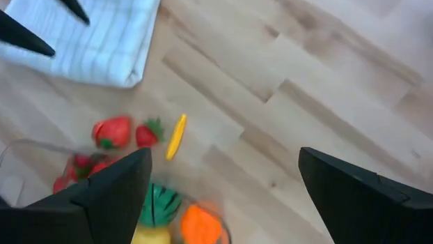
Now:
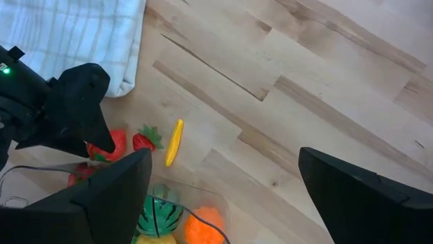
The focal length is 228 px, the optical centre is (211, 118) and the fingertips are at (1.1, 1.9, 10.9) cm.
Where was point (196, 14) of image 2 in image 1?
[207, 15]
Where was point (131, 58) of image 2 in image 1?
[141, 50]
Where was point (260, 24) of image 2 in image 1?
[269, 29]
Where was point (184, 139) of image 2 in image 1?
[186, 134]
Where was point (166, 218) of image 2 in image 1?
[163, 208]
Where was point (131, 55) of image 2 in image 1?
[142, 48]
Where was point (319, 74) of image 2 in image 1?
[322, 81]
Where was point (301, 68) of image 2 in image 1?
[305, 73]
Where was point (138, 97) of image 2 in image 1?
[145, 91]
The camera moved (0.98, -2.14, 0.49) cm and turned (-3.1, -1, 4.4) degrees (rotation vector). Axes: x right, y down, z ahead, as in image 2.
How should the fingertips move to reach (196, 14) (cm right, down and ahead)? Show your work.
Same point in image 1: (207, 15)
Lens distortion: small
With the camera's turn undone = (207, 15) rotated by (3.1, 1, -4.4) degrees = (202, 0)
Shift in y = 0 - 14 = -14 px
Pixels from centre = 0 - 118 = -118 px
Depth = (focal length × move down - pixels from centre × move ahead) / shift = (228 × (-2.14) - (-118) × 0.49) / (-14) = (-487.92 - (-57.82)) / (-14) = -430.1 / (-14) = 30.7 cm
Right of the camera = (x - centre x) × depth / focal length = (196 - 211) × 30.7 / 228 = -2.0 cm
Down from the camera = (y - centre y) × depth / focal length = (14 - 118) × 30.7 / 228 = -14.0 cm
From the fingertips = (right, down, depth) - fingertips = (-2.0, -14.0, 30.7) - (1.1, 1.9, 10.9) = (-3.1, -15.9, 19.8) cm
Would closing now pinch that exact spot? no
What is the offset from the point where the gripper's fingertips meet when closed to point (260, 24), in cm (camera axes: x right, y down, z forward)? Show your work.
Same point in image 1: (269, 29)
Lens distortion: small, but there's too little parallax to triangulate reliably
Estimated depth ≈ 29.8 cm
Right of the camera = (x - centre x) × depth / focal length = (260 - 211) × 29.8 / 228 = 6.4 cm
Down from the camera = (y - centre y) × depth / focal length = (24 - 118) × 29.8 / 228 = -12.3 cm
From the fingertips = (right, down, depth) - fingertips = (6.4, -12.3, 29.8) - (1.1, 1.9, 10.9) = (5.3, -14.2, 18.9) cm
Would closing now pinch that exact spot? no
